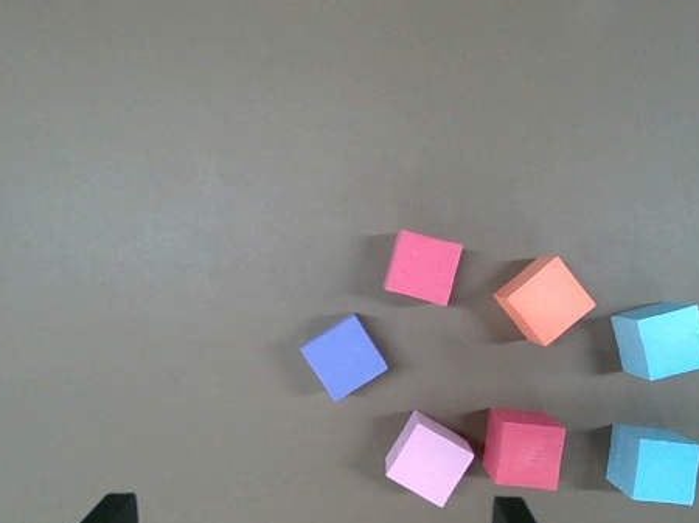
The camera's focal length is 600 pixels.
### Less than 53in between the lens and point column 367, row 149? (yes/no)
Yes.

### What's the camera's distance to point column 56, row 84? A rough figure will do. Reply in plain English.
I'd say 25in.

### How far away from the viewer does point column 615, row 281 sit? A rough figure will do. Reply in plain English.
About 25in from the camera.

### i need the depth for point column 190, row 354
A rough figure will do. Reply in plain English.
Somewhere near 25in.

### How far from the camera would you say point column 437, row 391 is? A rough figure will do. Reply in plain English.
Its depth is about 25in.

